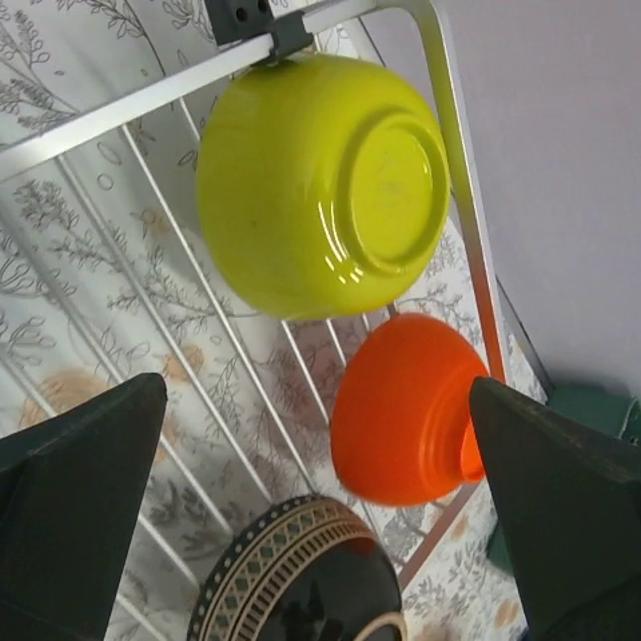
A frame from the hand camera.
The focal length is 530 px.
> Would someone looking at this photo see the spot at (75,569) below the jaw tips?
Yes.
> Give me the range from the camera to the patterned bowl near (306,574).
Somewhere near 220 mm.
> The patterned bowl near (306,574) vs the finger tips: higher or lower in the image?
In the image, the patterned bowl near (306,574) appears lower than the finger tips.
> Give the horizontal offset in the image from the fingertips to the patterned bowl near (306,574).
5 mm left, roughly.
